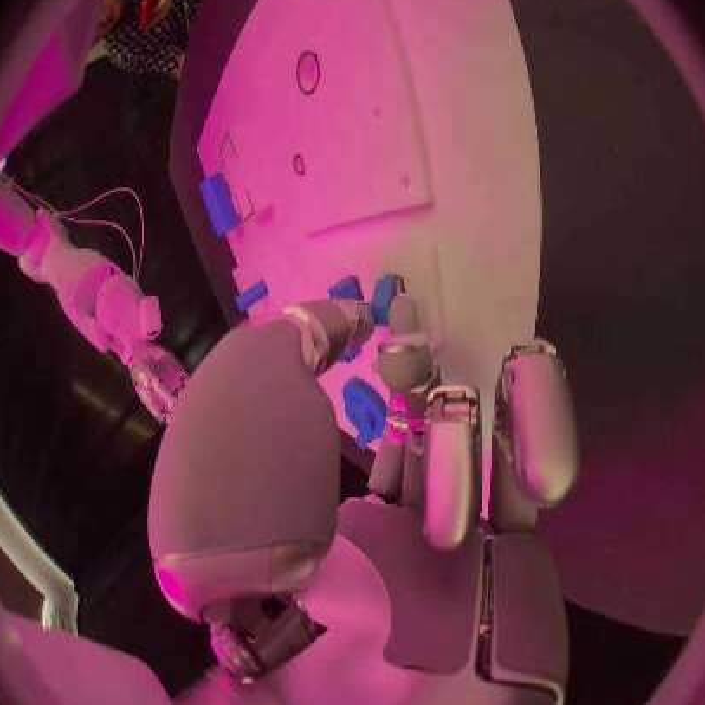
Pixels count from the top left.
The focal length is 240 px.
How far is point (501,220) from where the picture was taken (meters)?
Roughly 0.086 m.
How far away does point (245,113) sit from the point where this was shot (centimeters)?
About 16.0 cm from the camera.
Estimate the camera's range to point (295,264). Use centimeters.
I'd say 21.1 cm.
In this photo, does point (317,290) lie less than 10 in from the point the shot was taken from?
yes
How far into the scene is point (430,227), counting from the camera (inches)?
Looks like 4.4 in.
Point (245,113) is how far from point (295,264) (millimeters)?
Around 126 mm, point to point.
